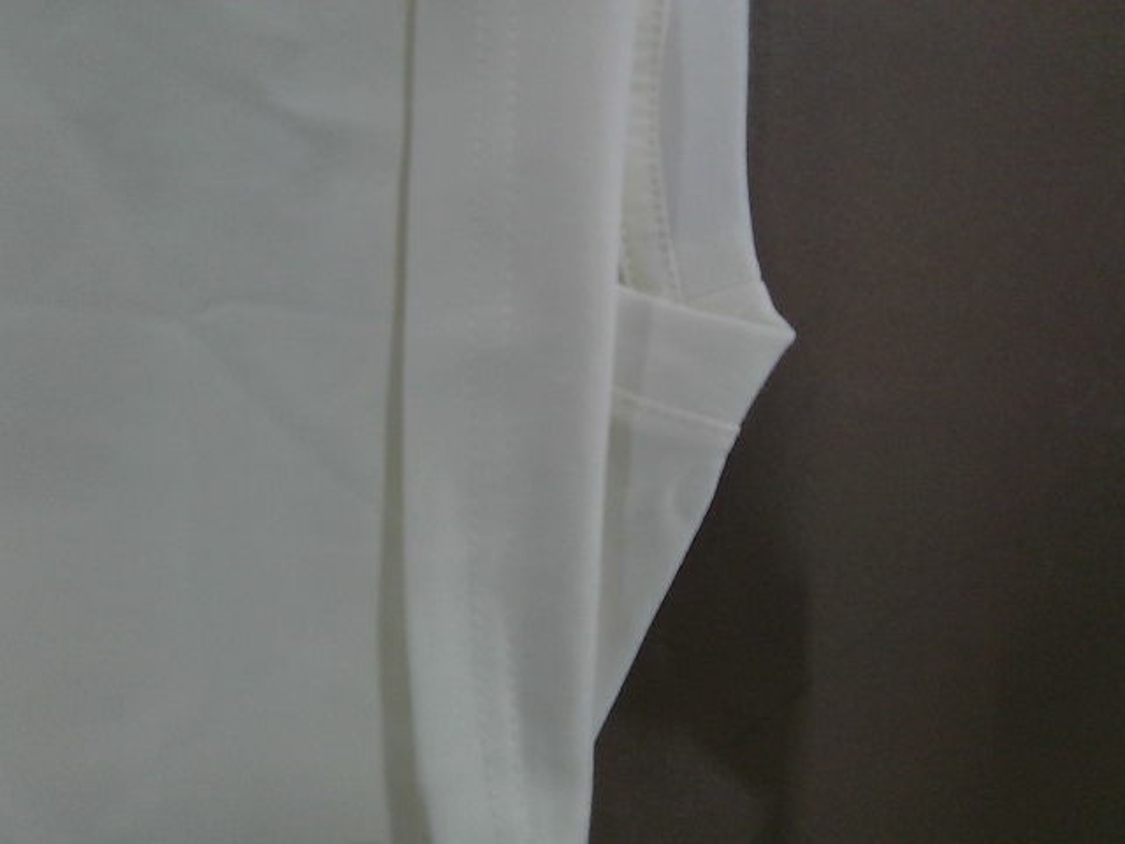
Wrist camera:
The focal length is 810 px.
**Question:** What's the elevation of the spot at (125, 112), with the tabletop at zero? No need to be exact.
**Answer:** Roughly 0 inches.

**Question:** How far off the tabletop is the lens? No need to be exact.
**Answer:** Roughly 6 inches.

